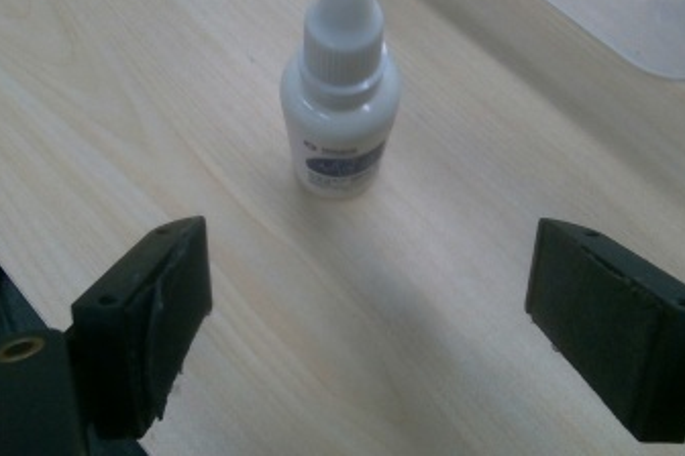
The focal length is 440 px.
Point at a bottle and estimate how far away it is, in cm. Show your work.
Location: (339, 94)
Edge pixels: (282, 82), (400, 82)
Apparent size = 400 - 282 = 118 px
Physical size ≈ 2.9 cm
Depth = focal length × physical size / apparent size = 440 × 2.9 / 118 = 10.8 cm
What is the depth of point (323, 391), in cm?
13.8
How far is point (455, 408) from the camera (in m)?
0.137
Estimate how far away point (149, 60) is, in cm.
16.9
